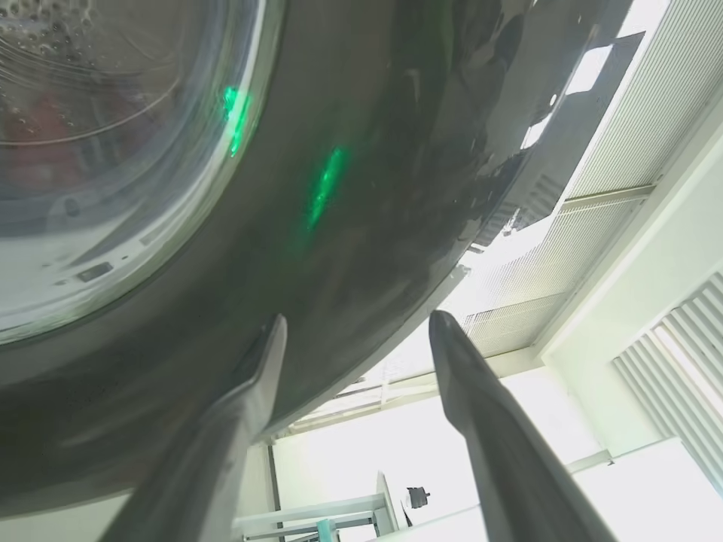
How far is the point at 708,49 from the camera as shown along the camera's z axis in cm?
147.2

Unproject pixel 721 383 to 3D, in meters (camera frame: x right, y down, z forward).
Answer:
(1.874, 0.584, 1.813)

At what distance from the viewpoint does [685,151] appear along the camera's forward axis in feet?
5.950

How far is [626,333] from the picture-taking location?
2335 millimetres

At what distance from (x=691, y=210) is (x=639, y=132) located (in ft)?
1.687

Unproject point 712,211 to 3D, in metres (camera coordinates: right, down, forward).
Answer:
(1.701, -0.292, 1.739)

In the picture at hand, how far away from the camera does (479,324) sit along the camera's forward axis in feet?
9.178

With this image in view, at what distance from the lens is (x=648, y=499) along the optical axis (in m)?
1.247

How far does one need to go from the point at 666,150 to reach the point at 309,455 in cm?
299.5

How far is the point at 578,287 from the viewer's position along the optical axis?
265.5 centimetres

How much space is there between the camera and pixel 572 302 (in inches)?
107.85

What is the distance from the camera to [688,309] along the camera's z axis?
193.5cm

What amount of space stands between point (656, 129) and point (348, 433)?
2782mm

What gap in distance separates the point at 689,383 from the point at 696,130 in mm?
1354

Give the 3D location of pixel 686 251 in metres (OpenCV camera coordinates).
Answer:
(1.709, -0.105, 1.889)

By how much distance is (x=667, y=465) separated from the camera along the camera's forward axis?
51.83 inches
